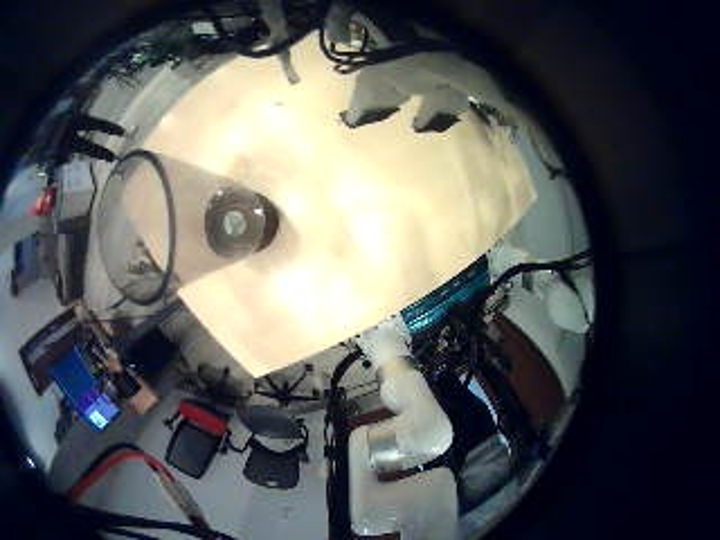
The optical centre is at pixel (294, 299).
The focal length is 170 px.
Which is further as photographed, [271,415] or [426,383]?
[271,415]

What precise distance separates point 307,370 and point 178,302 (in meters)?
1.213

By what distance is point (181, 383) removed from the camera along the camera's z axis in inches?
73.36

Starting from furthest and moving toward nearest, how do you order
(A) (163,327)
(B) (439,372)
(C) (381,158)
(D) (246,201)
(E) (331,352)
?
(A) (163,327)
(E) (331,352)
(B) (439,372)
(C) (381,158)
(D) (246,201)

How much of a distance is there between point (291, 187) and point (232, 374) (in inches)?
71.94

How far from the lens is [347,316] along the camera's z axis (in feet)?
1.207

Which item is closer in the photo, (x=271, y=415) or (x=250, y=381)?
(x=271, y=415)

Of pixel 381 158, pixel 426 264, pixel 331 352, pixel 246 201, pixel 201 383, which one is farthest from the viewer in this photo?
pixel 201 383

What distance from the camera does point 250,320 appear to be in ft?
1.353

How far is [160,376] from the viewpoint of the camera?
1.675 meters

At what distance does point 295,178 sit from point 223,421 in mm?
1785

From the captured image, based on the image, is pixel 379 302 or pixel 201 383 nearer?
pixel 379 302

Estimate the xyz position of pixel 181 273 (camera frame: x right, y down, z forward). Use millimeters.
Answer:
(-77, -18, 102)

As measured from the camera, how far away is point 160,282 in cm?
9.9

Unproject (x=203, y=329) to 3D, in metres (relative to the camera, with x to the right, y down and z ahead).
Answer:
(-0.838, 0.283, 1.450)

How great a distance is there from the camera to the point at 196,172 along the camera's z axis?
0.094 metres

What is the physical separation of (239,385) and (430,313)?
75.33 inches

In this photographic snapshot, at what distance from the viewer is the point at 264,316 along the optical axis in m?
0.400

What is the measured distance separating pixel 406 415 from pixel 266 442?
1.820 m

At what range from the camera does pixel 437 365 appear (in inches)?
19.15

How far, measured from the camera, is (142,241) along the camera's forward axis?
0.094 meters

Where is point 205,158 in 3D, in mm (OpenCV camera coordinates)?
(-186, -301, 263)

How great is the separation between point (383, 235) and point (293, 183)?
0.641ft
